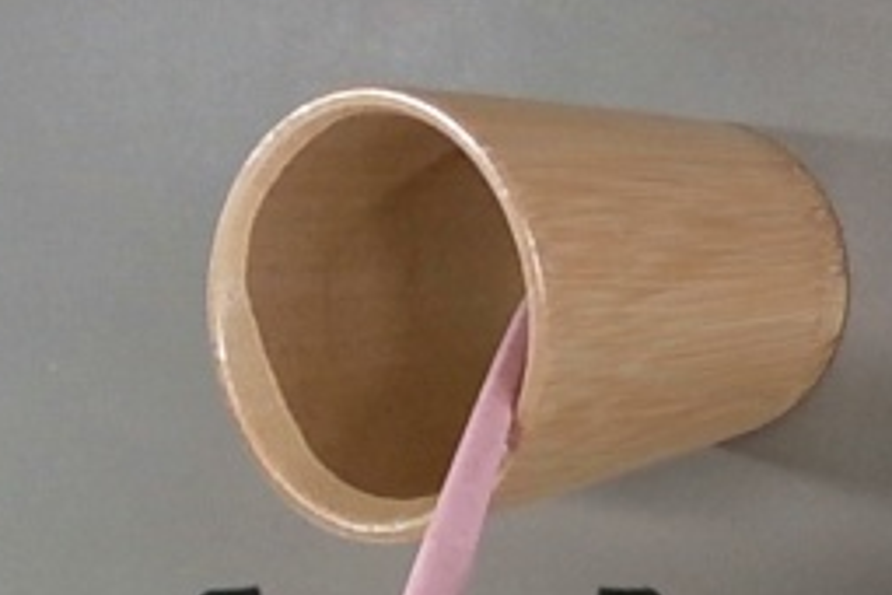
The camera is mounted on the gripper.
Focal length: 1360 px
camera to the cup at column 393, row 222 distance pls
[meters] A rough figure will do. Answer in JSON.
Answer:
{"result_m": 0.31}
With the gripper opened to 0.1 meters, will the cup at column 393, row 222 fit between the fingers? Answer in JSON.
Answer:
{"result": true}
